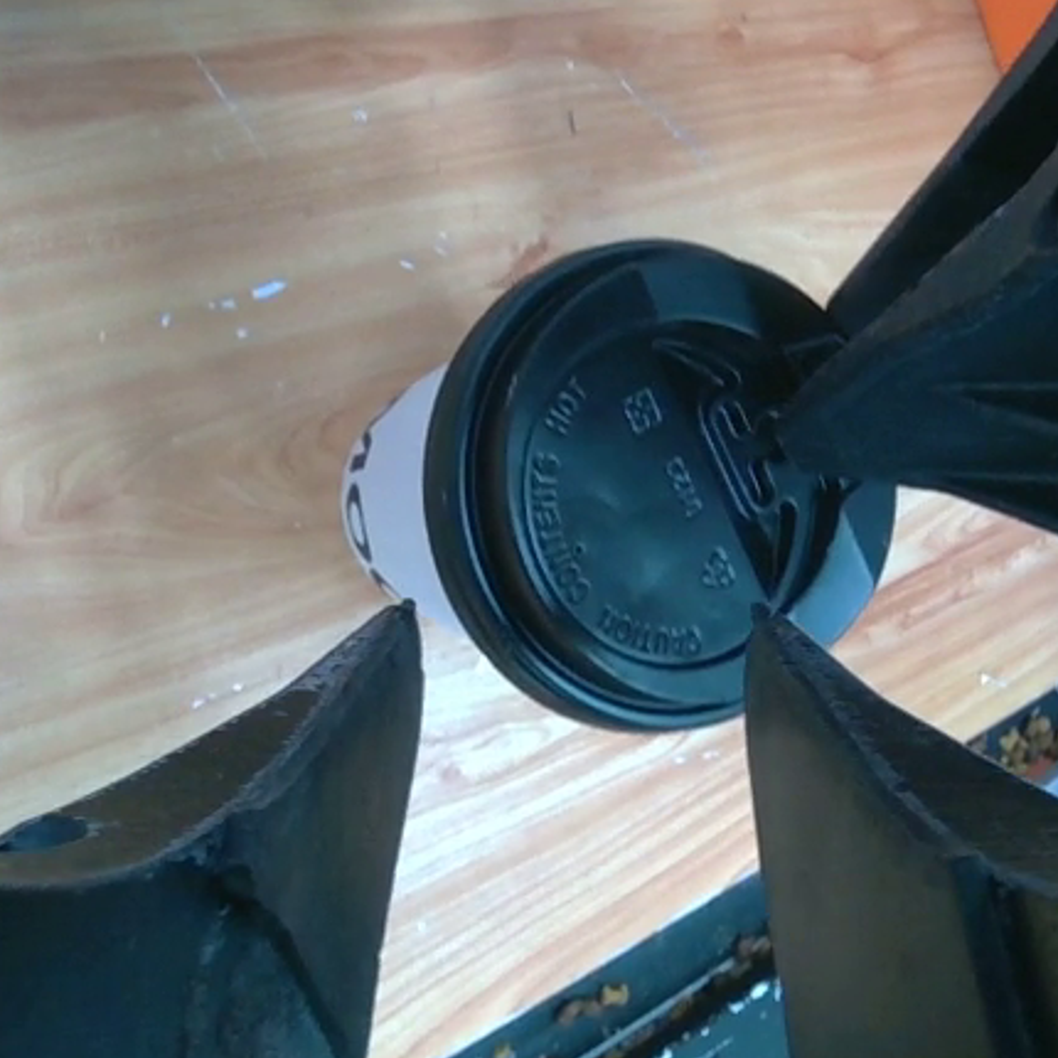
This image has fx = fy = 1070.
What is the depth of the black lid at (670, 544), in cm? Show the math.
Physical size: about 8.2 cm
Edges: (568, 260), (731, 711)
Apparent size = sqrt((731 - 568)^2 + (711 - 260)^2) = 480 px
Distance = focal length * physical size / apparent size = 1070 * 8.2 / 480 = 18.3 cm
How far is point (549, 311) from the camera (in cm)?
17.5
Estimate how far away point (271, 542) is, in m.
0.270
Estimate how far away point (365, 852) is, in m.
0.105
